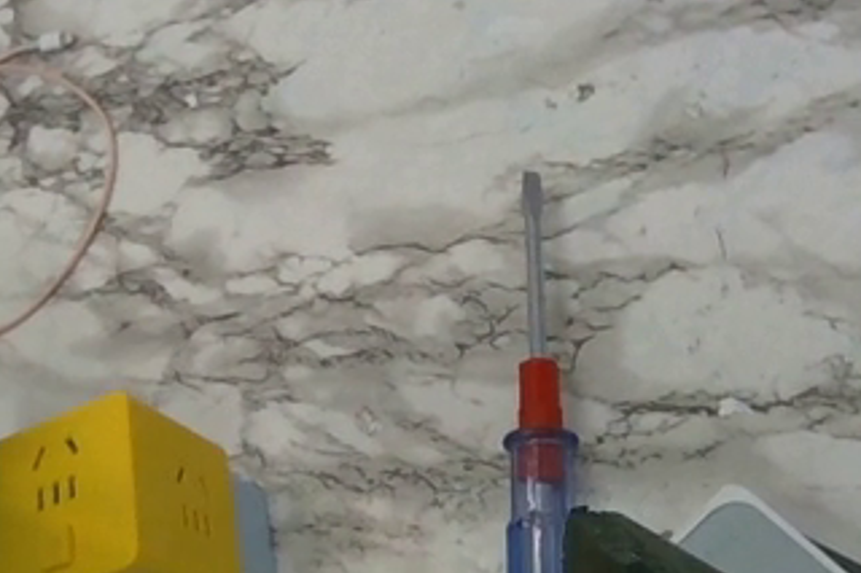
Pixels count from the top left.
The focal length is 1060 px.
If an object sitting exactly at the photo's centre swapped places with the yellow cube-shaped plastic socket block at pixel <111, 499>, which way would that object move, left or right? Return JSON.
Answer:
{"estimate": "left"}
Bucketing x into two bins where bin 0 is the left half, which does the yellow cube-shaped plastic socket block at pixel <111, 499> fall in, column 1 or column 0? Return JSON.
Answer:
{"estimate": "column 0"}
